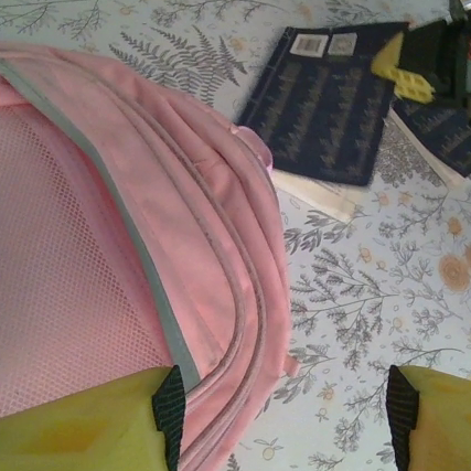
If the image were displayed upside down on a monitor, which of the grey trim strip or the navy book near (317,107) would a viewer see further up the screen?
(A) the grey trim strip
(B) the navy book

(A)

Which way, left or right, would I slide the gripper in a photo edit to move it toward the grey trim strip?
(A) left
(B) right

(A)

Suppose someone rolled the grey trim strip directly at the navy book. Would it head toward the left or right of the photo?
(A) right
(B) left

(A)

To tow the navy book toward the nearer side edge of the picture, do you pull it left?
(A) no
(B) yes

(A)

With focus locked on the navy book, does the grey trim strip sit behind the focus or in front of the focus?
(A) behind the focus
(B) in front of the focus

(B)

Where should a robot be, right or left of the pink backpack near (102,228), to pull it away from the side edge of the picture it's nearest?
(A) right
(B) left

(A)

